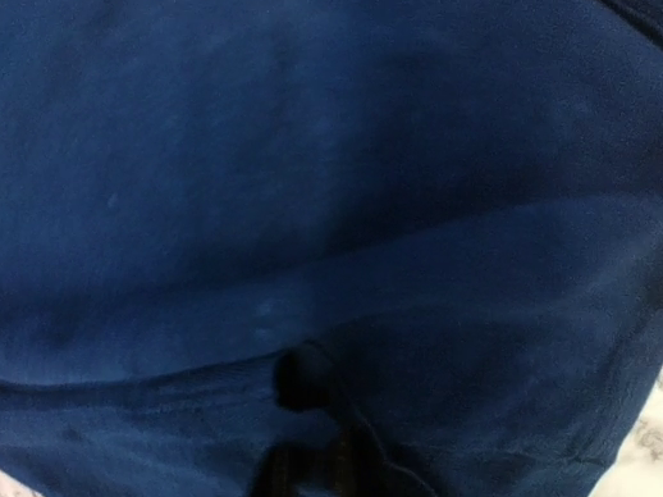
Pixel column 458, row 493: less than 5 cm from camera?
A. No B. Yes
A. No
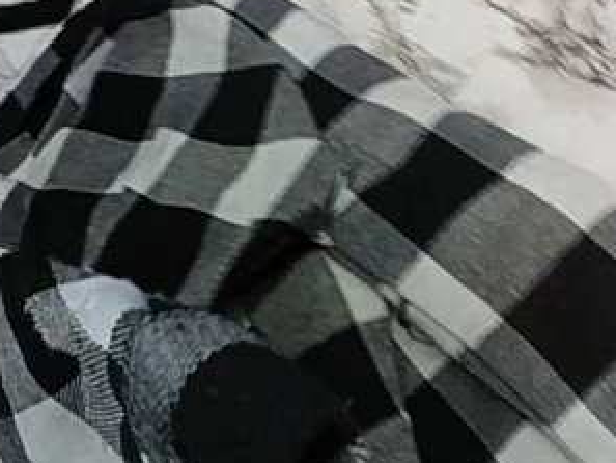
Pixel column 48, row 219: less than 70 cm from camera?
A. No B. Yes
B. Yes
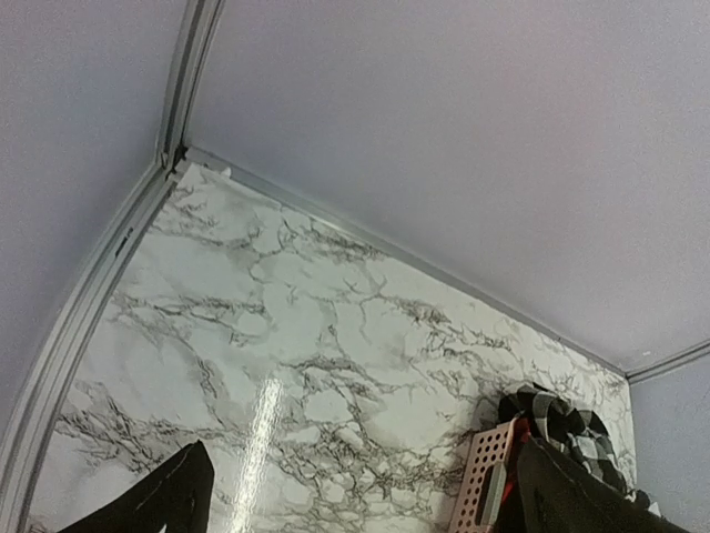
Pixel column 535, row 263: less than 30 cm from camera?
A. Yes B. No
B. No
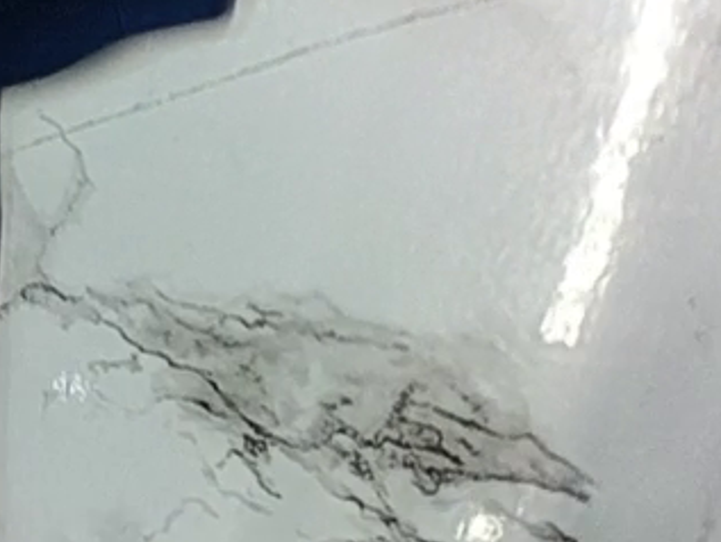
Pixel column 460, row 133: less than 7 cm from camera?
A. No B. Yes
A. No
